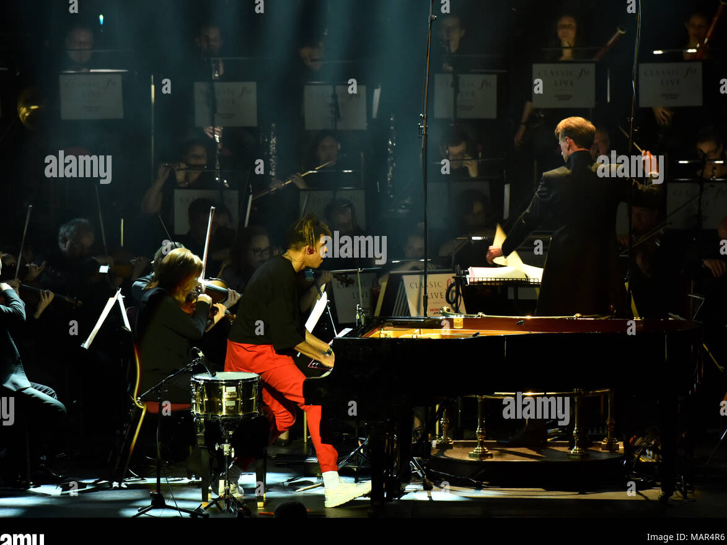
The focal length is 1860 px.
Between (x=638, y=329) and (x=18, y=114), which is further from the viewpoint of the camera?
(x=18, y=114)

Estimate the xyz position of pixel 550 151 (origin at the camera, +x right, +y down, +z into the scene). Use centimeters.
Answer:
(154, -100, 1534)

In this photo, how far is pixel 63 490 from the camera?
1090 cm

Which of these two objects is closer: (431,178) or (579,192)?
(579,192)

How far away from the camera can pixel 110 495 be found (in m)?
10.6

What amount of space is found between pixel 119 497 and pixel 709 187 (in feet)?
21.1

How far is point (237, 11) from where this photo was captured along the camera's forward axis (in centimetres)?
1595

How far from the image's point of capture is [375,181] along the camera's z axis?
15.8 meters

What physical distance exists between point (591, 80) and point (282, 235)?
2.86 m

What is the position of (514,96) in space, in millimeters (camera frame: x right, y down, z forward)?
(1285, -1498, 15769)

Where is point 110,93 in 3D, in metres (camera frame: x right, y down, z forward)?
(-2.10, -1.48, 15.38)

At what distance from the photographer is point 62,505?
401 inches

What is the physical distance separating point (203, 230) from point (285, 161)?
1.28m

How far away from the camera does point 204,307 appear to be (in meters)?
11.2

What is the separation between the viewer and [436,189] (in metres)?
15.4

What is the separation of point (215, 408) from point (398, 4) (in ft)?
23.8

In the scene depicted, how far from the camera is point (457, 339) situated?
917cm

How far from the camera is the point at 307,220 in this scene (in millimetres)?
10523

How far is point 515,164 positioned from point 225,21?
278cm

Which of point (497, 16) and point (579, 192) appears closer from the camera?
point (579, 192)

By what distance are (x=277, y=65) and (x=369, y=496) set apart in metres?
6.25
